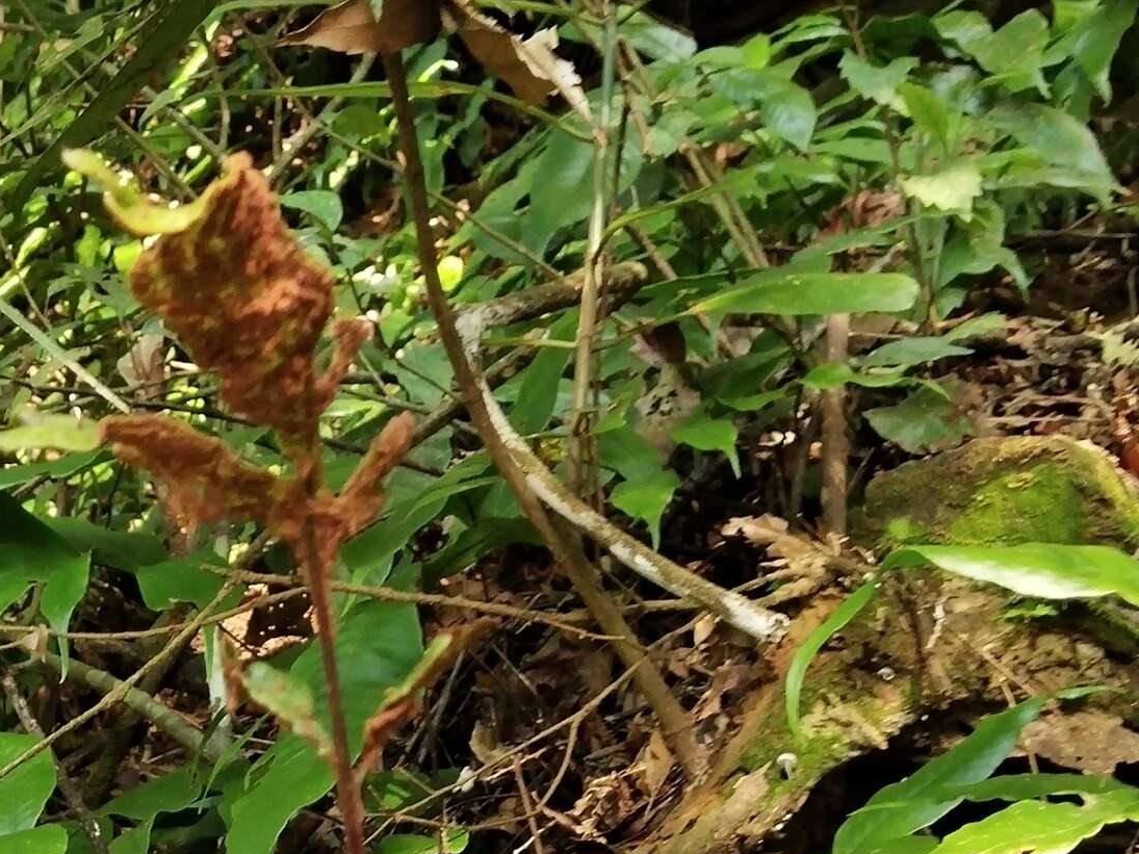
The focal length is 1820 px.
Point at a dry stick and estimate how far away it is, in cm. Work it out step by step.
Location: (505, 455)
Edges: (383, 58), (690, 774)
Size in pixels = sqrt((690 - 383)^2 + (774 - 58)^2) = 779 px
True size: about 44.0 cm
Distance from the camera = focal length * true size / size in pixels = 1820 * 44.0 / 779 = 102.8 cm
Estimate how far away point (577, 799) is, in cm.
121.2
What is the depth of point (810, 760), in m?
0.951
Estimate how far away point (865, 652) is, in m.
0.987
